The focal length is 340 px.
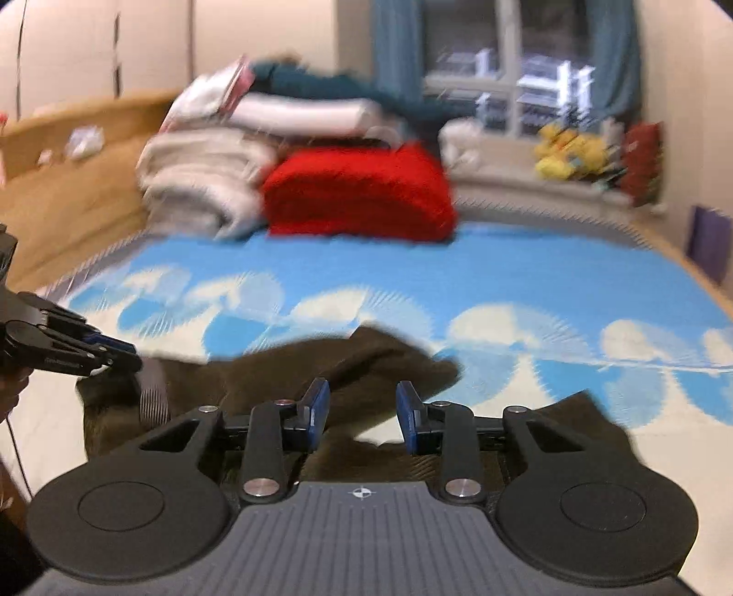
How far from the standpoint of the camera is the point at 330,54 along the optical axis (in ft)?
3.858

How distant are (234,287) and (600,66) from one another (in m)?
2.154

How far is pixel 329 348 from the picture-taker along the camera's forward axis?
43.9 centimetres

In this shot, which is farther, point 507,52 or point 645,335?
point 507,52

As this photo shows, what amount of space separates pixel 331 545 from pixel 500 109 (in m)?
2.367

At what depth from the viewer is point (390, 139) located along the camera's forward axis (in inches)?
37.55

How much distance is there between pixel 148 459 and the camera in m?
0.058

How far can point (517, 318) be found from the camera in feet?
2.079

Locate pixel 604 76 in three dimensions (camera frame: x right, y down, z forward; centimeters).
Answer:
(133.6, -128.7, 121.8)

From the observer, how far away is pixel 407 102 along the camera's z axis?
3.135ft

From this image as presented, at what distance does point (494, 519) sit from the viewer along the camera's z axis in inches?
1.91

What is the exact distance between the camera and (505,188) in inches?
49.84

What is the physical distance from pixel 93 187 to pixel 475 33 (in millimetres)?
2242

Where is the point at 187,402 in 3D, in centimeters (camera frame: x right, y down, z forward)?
(-21.2, 11.3, 36.1)

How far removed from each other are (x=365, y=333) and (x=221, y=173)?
85.6cm

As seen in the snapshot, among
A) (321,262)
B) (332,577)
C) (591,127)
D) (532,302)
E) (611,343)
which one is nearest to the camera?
(332,577)

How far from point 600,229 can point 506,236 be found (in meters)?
0.516

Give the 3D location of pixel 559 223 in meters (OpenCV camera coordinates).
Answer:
(0.764, -0.331, 1.164)

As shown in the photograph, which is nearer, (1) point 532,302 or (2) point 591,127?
(1) point 532,302

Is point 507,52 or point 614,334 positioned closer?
point 614,334

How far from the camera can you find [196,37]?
1.183m

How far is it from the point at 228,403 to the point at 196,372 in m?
0.093

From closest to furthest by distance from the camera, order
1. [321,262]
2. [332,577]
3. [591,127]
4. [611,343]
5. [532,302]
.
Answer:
1. [332,577]
2. [611,343]
3. [532,302]
4. [321,262]
5. [591,127]
